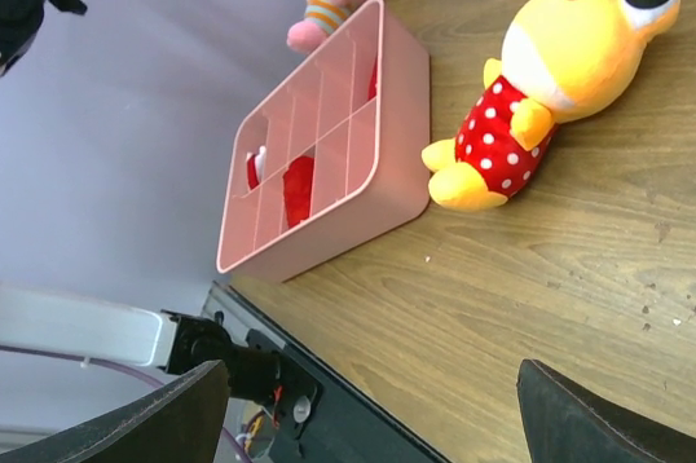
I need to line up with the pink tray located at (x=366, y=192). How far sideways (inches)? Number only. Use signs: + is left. +0.5
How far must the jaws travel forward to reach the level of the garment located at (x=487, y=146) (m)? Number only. 0.255
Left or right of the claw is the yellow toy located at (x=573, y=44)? right
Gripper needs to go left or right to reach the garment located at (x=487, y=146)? right
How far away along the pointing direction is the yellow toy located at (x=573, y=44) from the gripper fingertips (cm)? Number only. 25.6
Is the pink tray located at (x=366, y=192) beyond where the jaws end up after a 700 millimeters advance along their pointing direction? no
